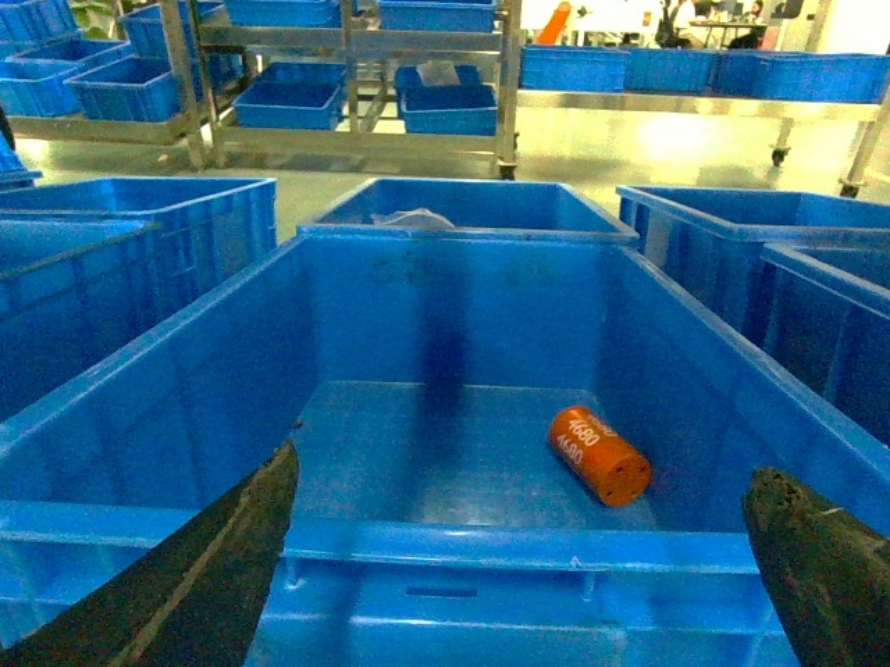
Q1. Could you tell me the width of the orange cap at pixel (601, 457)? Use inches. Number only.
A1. 1.7

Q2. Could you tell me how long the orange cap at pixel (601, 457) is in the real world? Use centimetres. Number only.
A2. 8.9

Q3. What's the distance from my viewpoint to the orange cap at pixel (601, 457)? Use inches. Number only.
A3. 16.2

